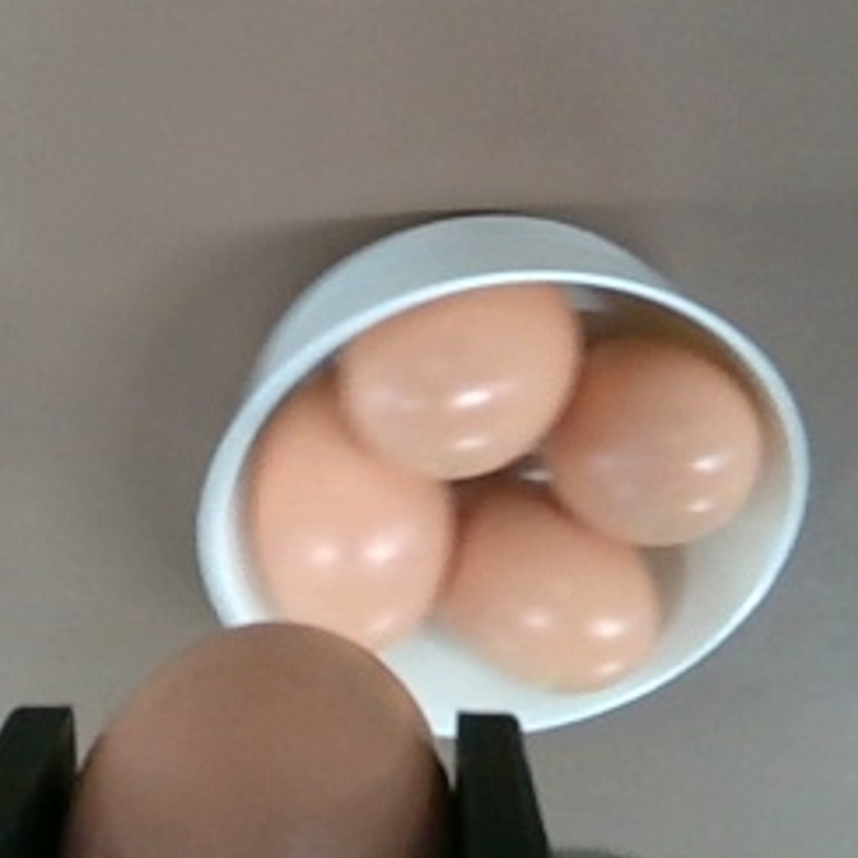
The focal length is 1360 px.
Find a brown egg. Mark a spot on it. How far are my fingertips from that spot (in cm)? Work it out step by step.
Where the fingertips would meet: pixel (269, 786), depth ≈ 16.4 cm
Brown egg: pixel (457, 383), depth ≈ 24.5 cm
Forward = object depth − fingertip depth = 24.5 − 16.4 = 8.1 cm
Right of the fingertips ≈ 2.8 cm
Down from the fingertips ≈ -4.3 cm
Straight-line distance = √(forward² + right² + down²) = √(8.1² + 2.8² + (-4.3)²) = 9.6 cm
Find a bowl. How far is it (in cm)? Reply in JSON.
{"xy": [726, 569], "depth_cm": 28.2}
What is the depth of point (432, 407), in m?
0.245
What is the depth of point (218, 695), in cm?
15.1
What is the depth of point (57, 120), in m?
0.262
